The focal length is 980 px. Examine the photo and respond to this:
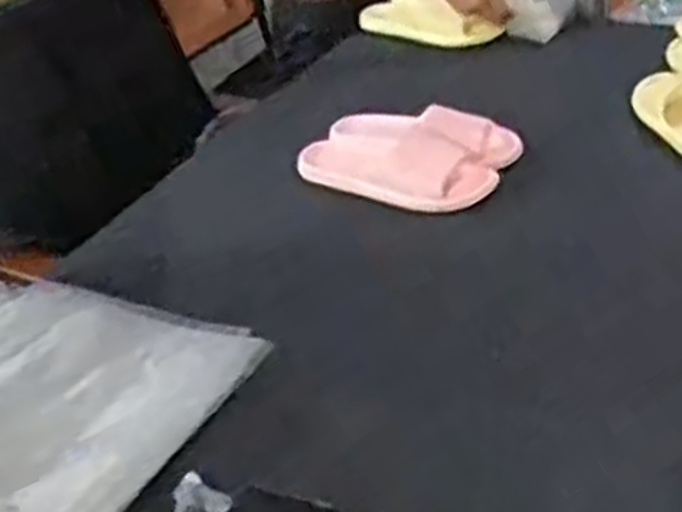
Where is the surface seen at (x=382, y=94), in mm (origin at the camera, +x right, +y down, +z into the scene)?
(78, -299, 1827)

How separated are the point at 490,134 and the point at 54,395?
26.22 inches

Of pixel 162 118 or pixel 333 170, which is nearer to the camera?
pixel 333 170

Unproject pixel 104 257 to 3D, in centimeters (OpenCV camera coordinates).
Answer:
(-31.7, 0.2, 134.0)

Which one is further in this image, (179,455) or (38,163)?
(38,163)

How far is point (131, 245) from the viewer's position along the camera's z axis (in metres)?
1.338

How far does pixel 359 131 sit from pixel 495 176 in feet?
0.714

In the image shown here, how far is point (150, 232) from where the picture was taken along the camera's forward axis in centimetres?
134.3

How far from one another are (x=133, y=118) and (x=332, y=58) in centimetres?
39.5

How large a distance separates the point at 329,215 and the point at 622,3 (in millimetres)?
774

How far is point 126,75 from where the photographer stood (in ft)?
5.492

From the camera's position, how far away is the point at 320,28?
1.833 m

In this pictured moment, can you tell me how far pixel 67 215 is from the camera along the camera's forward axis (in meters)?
1.631

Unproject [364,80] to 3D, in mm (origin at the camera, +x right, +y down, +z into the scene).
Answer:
(43, -327, 1836)

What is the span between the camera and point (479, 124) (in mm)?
1333

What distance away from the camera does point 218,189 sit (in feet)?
4.431

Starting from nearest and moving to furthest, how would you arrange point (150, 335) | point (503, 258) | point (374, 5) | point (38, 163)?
point (150, 335) → point (503, 258) → point (38, 163) → point (374, 5)

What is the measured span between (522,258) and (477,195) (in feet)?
0.336

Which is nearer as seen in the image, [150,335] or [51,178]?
[150,335]

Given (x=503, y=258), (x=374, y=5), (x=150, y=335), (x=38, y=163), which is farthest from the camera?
(x=374, y=5)

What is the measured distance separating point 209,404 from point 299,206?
459 mm

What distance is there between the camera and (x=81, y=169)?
1.628 metres

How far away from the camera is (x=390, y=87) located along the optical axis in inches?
71.52
